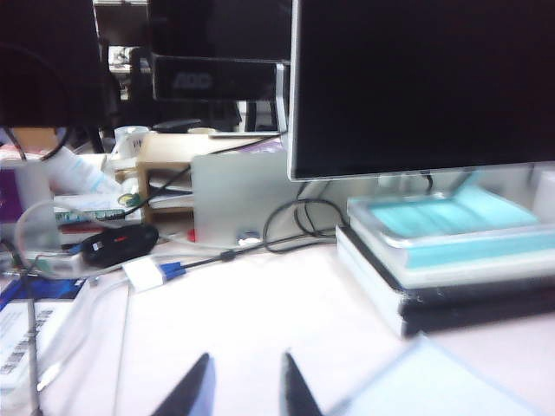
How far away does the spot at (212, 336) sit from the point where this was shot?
Relative to the camera, the spot at (212, 336) sits at a depth of 47 centimetres.

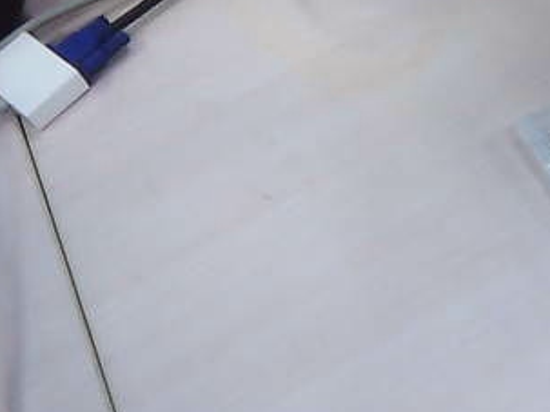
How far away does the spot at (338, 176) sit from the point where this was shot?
Relative to the camera, the spot at (338, 176) sits at a depth of 39 centimetres.

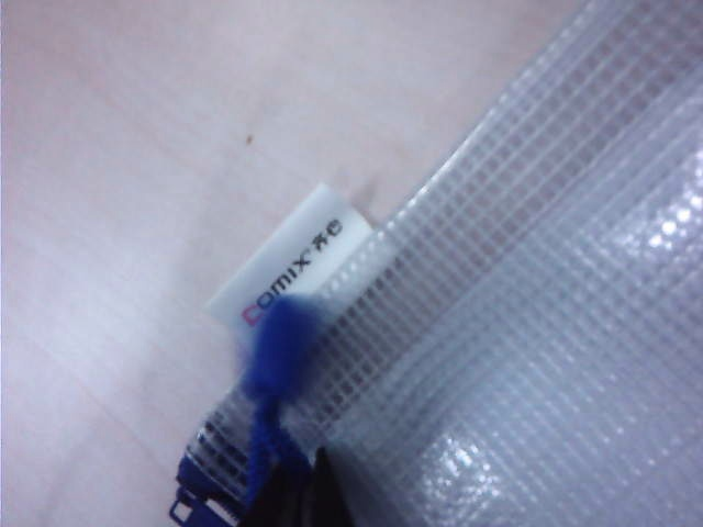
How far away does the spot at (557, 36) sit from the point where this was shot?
Relative to the camera, the spot at (557, 36) sits at a depth of 9 centimetres.

